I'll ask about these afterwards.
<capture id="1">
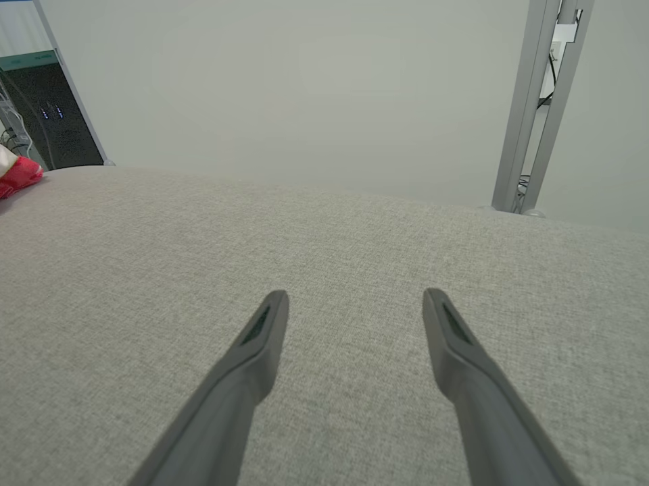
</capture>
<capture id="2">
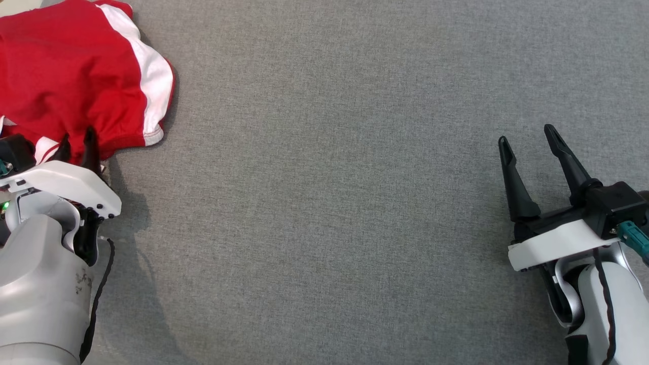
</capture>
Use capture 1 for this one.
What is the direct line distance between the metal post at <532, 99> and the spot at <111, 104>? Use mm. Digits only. 892
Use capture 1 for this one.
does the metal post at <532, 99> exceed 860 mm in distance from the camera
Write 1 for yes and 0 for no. 0
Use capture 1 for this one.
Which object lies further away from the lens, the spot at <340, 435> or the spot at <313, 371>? spot at <313, 371>
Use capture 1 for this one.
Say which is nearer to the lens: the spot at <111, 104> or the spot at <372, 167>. spot at <372, 167>
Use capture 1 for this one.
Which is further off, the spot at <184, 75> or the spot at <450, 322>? spot at <184, 75>
